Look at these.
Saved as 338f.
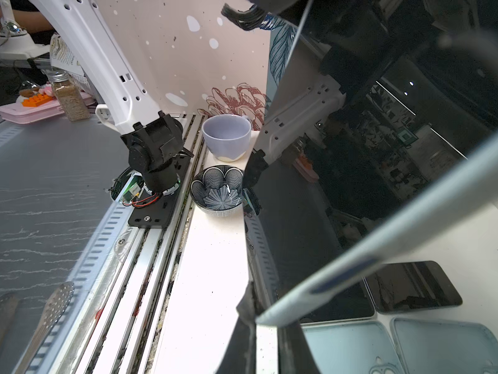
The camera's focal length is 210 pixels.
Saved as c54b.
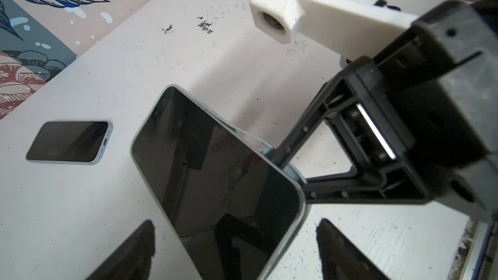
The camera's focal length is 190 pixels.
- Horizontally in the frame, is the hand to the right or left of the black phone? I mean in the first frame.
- left
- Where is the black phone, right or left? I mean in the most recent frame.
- left
